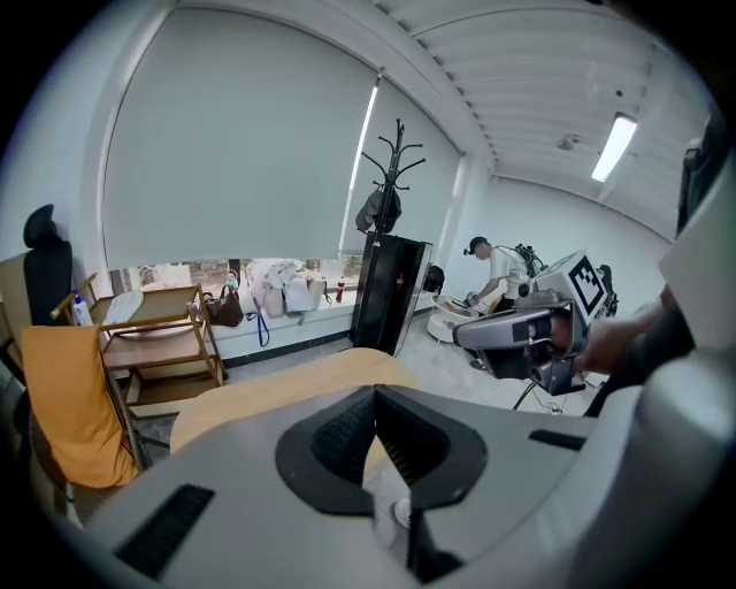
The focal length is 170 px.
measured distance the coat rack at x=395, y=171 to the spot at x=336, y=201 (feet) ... 1.9
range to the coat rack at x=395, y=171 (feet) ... 3.1
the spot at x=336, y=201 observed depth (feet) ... 4.3
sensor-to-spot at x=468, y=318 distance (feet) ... 5.7
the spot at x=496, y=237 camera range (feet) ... 8.8
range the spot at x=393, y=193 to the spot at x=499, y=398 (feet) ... 6.5
